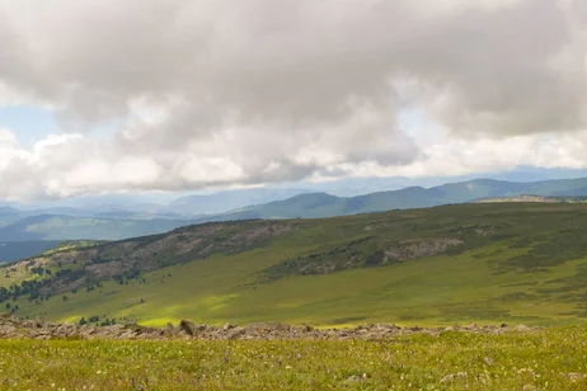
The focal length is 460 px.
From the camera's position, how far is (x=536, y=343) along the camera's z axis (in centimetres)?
2053

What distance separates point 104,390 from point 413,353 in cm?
1231

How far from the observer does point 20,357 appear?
18.0m

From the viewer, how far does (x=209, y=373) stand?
15.1m

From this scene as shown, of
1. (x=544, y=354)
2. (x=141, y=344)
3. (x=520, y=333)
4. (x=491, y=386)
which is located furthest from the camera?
(x=520, y=333)

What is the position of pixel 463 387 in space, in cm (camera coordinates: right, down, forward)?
(422, 478, 1134)

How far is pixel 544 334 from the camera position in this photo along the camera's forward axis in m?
25.2

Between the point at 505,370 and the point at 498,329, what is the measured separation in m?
19.2

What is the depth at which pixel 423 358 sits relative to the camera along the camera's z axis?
17.3 meters

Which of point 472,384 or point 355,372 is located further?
point 355,372

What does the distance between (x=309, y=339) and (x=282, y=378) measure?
13316 millimetres

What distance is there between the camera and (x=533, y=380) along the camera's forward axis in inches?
482

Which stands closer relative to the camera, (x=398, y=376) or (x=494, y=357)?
(x=398, y=376)

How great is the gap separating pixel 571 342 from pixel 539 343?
1398 millimetres

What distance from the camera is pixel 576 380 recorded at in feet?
37.6

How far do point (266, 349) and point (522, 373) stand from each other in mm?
11151

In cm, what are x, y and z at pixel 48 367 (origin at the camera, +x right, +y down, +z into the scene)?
(-761, 539, 1505)

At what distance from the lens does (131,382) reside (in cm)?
1228

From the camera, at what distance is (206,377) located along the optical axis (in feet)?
46.7

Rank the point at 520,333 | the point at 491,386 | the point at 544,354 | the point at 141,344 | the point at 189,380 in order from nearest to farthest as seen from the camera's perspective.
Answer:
the point at 491,386
the point at 189,380
the point at 544,354
the point at 141,344
the point at 520,333

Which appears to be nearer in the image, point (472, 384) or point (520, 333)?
point (472, 384)

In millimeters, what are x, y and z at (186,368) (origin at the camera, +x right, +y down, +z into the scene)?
(-3651, 5963, 16242)

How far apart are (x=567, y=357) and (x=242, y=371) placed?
1117 centimetres
